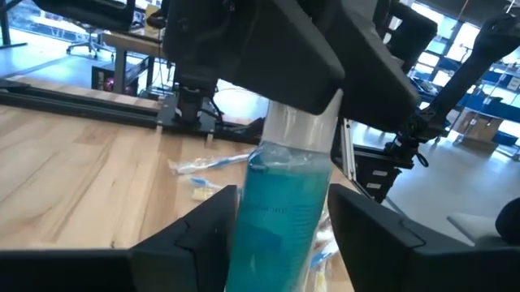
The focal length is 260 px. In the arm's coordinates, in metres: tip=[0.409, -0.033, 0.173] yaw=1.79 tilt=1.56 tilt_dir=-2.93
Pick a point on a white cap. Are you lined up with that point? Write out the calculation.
White cap: pixel (301, 130)
Going straight down, the gripper lands at: (285, 194)
Error right in the picture ≈ -0.006 m, after correcting for the viewing angle (in raw pixels, the point is right of the landing spot)
Error up in the picture ≈ -0.018 m, after correcting for the viewing angle (in raw pixels, the point is above the landing spot)
Picture right, in the arm's axes = (cos(yaw), sin(yaw)) = (cos(1.79), sin(1.79)) = (-0.217, 0.976)
Picture up, in the arm's axes = (-sin(yaw), cos(yaw)) = (-0.976, -0.217)
Move = error right × picture right + error up × picture up = -0.006 × (-0.217, 0.976) + (-0.018) × (-0.976, -0.217) = (0.019, -0.002) m
Target = tip + move = (0.409, -0.033) + (0.019, -0.002) = (0.428, -0.035) m
Length of the move = √(0.019² + (-0.002)²) = 0.019 m
Lined up (within 0.02 m)? 0.019 < 0.02, so yes
